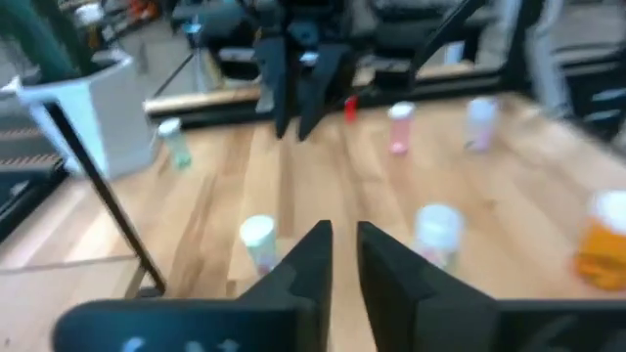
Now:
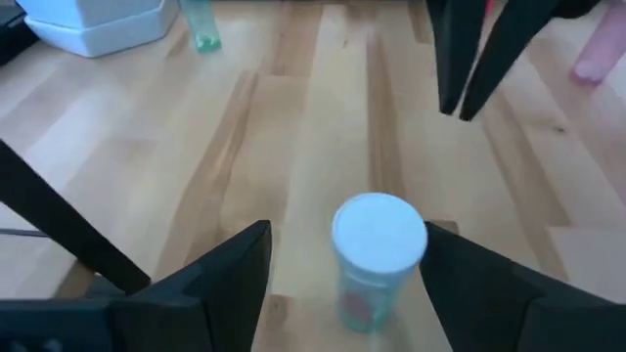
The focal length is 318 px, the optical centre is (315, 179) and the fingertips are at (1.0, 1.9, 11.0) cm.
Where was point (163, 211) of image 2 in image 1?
[167, 257]
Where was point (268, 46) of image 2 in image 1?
[221, 158]
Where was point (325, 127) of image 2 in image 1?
[254, 200]
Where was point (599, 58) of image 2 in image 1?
[403, 140]
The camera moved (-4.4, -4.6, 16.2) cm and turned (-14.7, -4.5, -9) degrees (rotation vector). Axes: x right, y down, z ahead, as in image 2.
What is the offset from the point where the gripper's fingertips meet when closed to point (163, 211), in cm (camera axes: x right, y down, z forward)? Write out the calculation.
Same point in image 1: (167, 257)
Lens distortion: small
Without the rotation = (167, 257) rotated by (14.7, 4.5, 9) degrees = (195, 152)
Parallax in y = 152 - 211 = -59 px
Pixels from centre = 152 - 179 = -27 px
Depth = (focal length · move down - pixels from centre · move ahead) / parallax = (318 · (-4.6) - (-27) · 16.2) / (-59) = (-1462.8 - (-437.4)) / (-59) = -1025.4 / (-59) = 17.4 cm
Right of the camera = (x - centre x) · depth / focal length = (163 - 315) · 17.4 / 318 = -8.3 cm
Down from the camera = (y - centre y) · depth / focal length = (211 - 179) · 17.4 / 318 = 1.8 cm
Offset = (right, down, depth) - fingertips = (-8.3, 1.8, 17.4) - (1.0, 1.9, 11.0) = (-9.3, -0.1, 6.4) cm
If I closed now, would that point be between the fingertips? no
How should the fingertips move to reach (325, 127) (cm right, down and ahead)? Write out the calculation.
Same point in image 1: (254, 200)
Lens distortion: small
Without the rotation = (254, 200) rotated by (14.7, 4.5, 9) degrees = (283, 110)
Parallax in x = 283 - 325 = -42 px
Pixels from centre = 283 - 315 = -32 px
Depth = (focal length · move right - pixels from centre · move ahead) / parallax = (318 · (-4.4) - (-32) · 16.2) / (-42) = (-1399.2 - (-518.4)) / (-42) = -880.8 / (-42) = 21.0 cm
Right of the camera = (x - centre x) · depth / focal length = (325 - 315) · 21.0 / 318 = 0.7 cm
Down from the camera = (y - centre y) · depth / focal length = (127 - 179) · 21.0 / 318 = -3.4 cm
Offset = (right, down, depth) - fingertips = (0.7, -3.4, 21.0) - (1.0, 1.9, 11.0) = (-0.3, -5.3, 10.0) cm
If I closed now, would that point be between the fingertips? no
